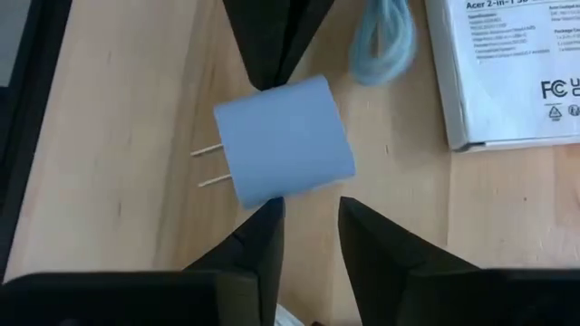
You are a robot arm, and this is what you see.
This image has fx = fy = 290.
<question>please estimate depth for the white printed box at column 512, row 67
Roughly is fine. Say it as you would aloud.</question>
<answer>twelve centimetres</answer>
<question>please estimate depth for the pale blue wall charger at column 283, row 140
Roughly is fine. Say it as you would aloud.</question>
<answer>ten centimetres</answer>
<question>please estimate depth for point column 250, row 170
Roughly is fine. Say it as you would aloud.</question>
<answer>ten centimetres</answer>
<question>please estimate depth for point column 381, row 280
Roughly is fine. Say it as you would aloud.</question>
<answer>seven centimetres</answer>
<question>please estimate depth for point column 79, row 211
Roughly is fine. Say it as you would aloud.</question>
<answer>twelve centimetres</answer>
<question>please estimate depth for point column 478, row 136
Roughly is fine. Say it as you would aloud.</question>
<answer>eleven centimetres</answer>
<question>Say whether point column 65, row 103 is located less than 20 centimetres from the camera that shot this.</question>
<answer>yes</answer>
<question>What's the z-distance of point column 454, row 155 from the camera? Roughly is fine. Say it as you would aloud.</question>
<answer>twelve centimetres</answer>
